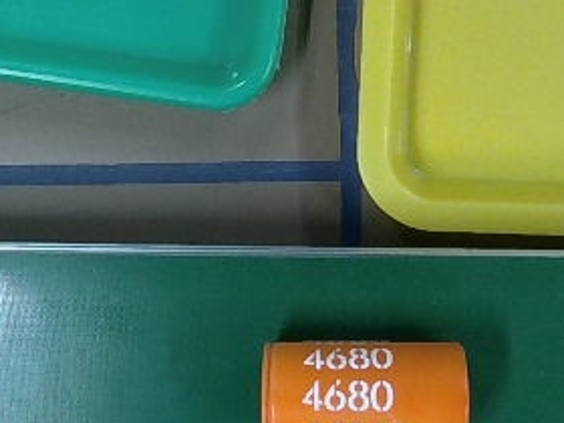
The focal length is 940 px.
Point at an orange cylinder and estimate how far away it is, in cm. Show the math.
Location: (345, 397)
Opposite edges: (262, 398), (468, 398)
Apparent size = 468 − 262 = 206 px
True size ≈ 8.1 cm
Distance = focal length × true size ÷ apparent size = 940 × 8.1 ÷ 206 = 37.0 cm
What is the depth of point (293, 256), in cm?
39.2
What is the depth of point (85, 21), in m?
0.447
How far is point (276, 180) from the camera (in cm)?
45.7
